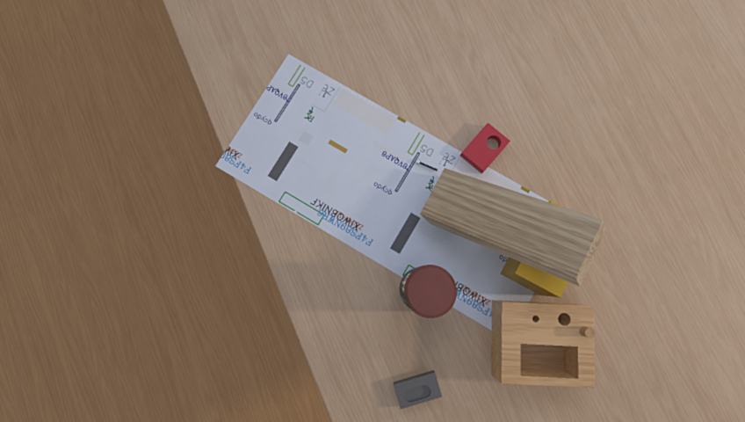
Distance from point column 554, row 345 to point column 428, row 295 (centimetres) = 23.8cm
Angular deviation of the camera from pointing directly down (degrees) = 8 degrees
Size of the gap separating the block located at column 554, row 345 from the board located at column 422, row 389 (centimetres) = 7.8cm
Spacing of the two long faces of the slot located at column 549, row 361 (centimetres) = 4.2cm
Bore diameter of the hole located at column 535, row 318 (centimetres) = 1.0cm
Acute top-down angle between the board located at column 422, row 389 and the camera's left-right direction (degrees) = 16 degrees
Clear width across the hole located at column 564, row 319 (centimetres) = 1.7cm
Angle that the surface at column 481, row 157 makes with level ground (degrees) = 0 degrees
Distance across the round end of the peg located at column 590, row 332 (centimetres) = 1.3cm
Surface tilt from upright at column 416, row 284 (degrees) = 90 degrees
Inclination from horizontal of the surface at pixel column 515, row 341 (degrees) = 0 degrees
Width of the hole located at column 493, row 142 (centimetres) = 2.2cm
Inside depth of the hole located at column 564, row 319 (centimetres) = 3.1cm
